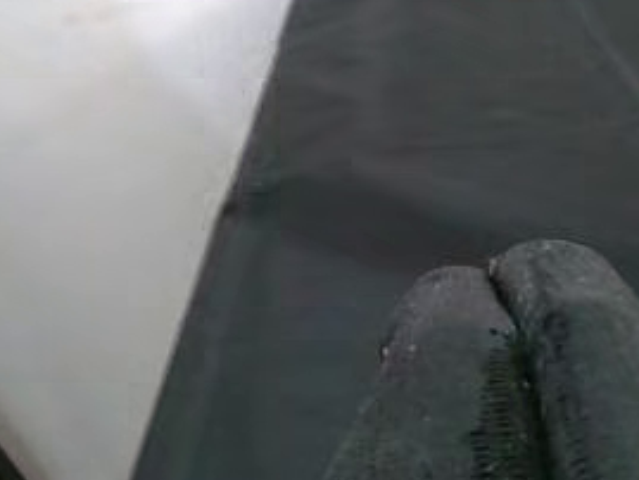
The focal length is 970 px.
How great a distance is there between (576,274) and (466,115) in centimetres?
37.9

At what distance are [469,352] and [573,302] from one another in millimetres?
11

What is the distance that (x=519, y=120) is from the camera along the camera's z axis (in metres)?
0.442

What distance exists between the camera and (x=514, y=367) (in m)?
0.073

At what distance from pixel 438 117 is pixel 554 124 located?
58 millimetres

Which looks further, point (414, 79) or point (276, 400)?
point (414, 79)

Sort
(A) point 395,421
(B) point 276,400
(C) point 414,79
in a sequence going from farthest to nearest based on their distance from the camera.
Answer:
1. (C) point 414,79
2. (B) point 276,400
3. (A) point 395,421

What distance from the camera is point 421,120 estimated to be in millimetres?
462

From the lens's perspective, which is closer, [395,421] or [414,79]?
[395,421]

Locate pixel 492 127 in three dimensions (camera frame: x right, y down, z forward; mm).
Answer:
(80, -52, 440)

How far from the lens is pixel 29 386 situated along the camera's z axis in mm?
903

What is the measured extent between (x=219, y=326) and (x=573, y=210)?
14.0 cm

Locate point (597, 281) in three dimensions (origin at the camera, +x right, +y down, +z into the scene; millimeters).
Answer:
(24, 4, 83)

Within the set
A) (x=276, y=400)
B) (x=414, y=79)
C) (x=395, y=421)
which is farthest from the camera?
(x=414, y=79)

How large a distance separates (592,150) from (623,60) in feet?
0.324

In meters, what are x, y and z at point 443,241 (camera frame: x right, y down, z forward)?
(0.048, 0.000, 0.369)

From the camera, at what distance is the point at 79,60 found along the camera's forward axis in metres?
0.760

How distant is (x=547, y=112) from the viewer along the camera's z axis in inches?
17.34

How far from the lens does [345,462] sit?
0.229ft

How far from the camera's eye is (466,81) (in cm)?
48.9

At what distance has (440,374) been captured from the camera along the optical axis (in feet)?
0.234

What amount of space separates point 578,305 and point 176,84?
0.712m
